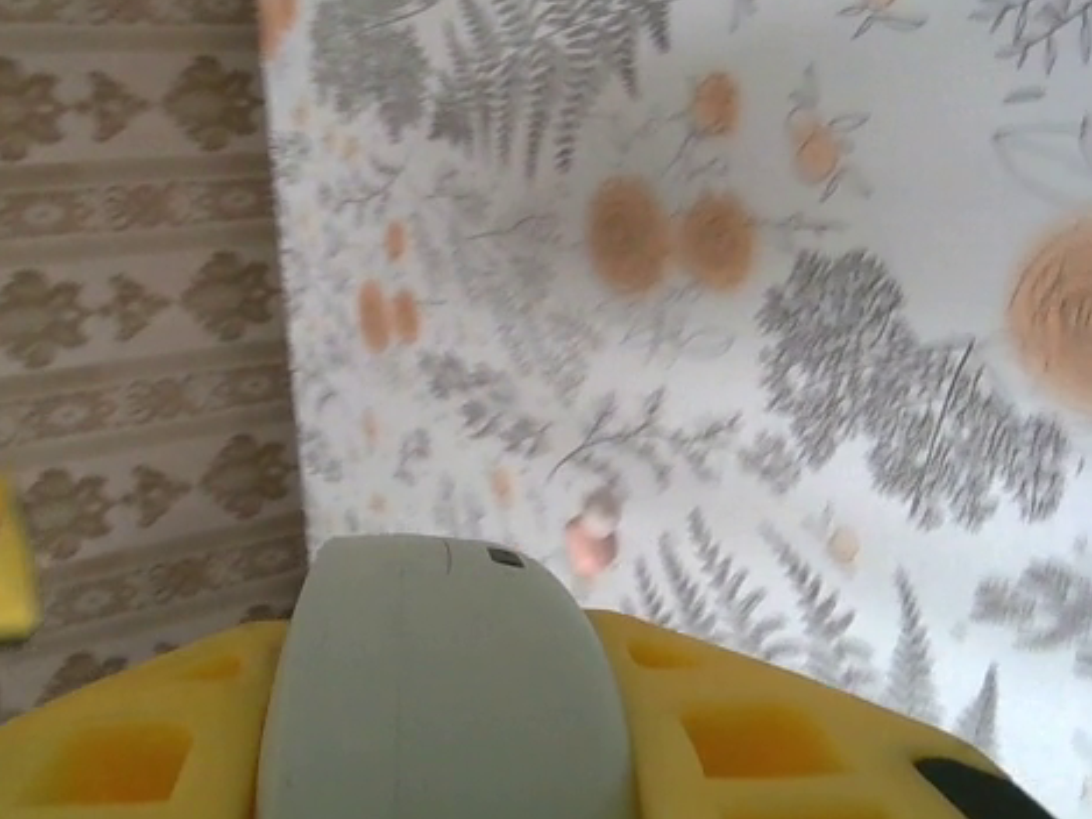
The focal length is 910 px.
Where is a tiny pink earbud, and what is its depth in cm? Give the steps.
Pixel: (594, 538)
Opposite edges: (592, 496), (592, 578)
Size in the image = 578 − 496 = 82 px
Real size ≈ 3.3 cm
Depth = focal length × real size ÷ size in the image = 910 × 3.3 ÷ 82 = 36.6 cm
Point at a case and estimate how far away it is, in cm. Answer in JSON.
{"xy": [441, 710], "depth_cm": 6.8}
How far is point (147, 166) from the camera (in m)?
0.647
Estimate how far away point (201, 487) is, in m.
0.691
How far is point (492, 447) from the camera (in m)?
0.400
